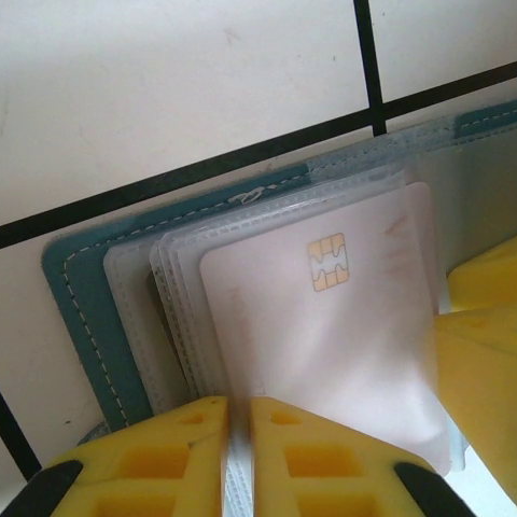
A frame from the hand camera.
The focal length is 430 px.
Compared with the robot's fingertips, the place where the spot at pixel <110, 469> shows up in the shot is lower.
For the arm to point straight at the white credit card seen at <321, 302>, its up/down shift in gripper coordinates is 24 millimetres up.
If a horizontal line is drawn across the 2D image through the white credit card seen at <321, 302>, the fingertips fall below it.
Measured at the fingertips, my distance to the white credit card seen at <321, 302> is 31 millimetres.
